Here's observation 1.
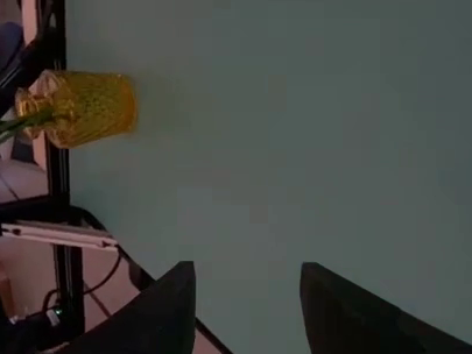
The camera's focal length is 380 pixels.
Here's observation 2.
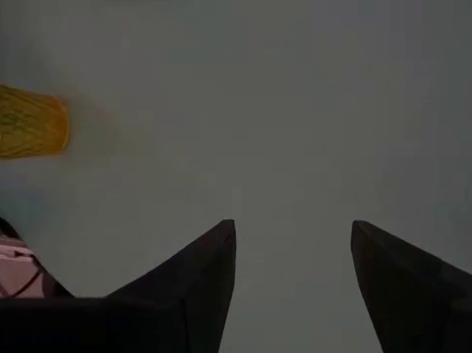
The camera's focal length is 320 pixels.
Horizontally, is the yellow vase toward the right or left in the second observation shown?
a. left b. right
a
